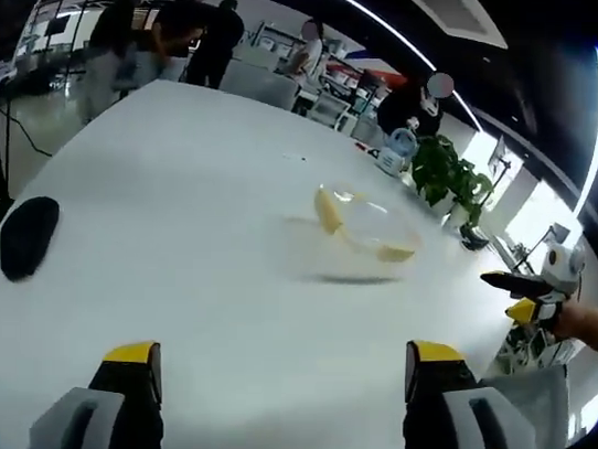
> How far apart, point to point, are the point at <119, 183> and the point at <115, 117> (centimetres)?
My estimate is 28.1 centimetres.
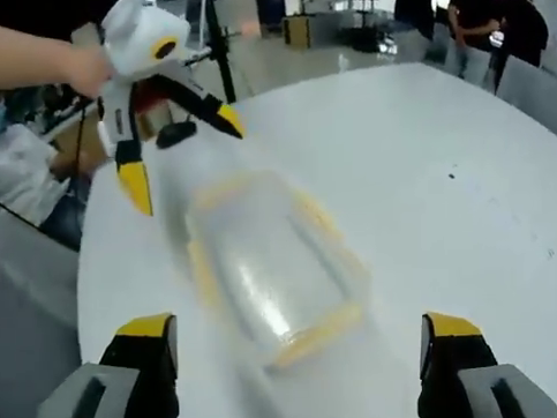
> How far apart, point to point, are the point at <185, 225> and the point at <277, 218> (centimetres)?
My estimate is 13.0 centimetres.
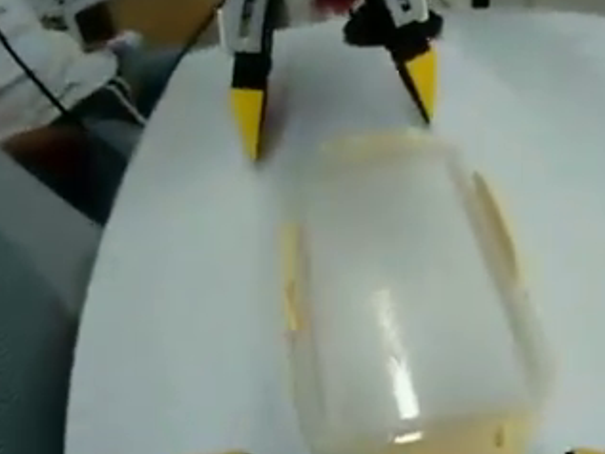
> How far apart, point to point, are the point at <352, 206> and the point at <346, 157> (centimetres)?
My estimate is 4.6 centimetres.
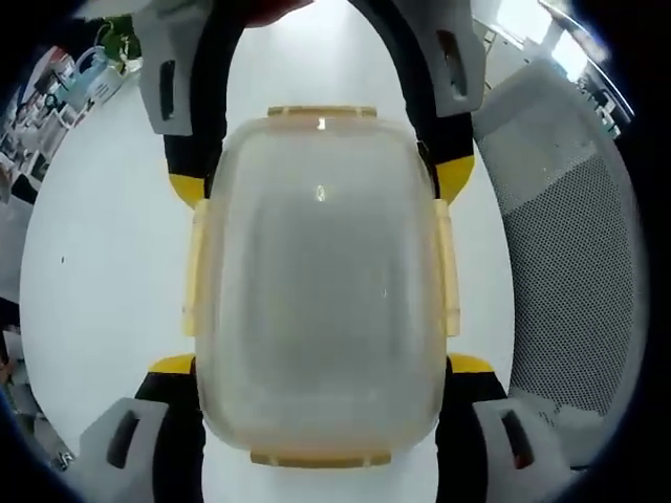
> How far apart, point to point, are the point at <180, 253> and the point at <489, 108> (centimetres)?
My estimate is 37.8 centimetres.
